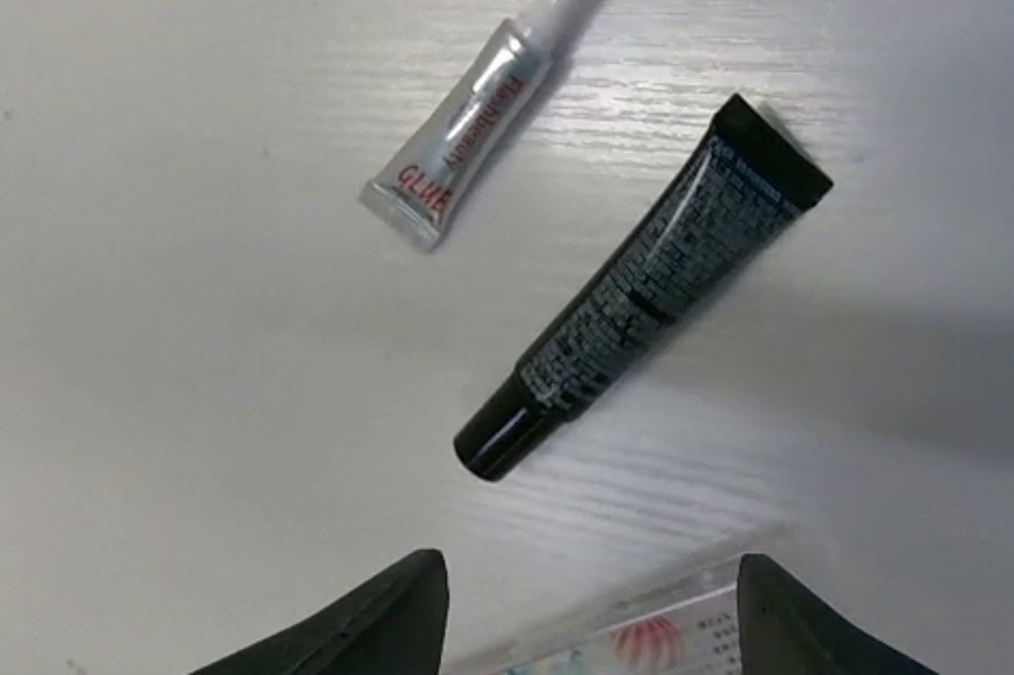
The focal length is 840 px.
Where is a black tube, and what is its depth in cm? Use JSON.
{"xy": [746, 184], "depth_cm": 15.7}
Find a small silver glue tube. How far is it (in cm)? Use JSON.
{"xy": [424, 182], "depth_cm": 18.4}
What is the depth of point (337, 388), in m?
0.214
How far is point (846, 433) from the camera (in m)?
0.179
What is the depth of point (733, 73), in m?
0.162
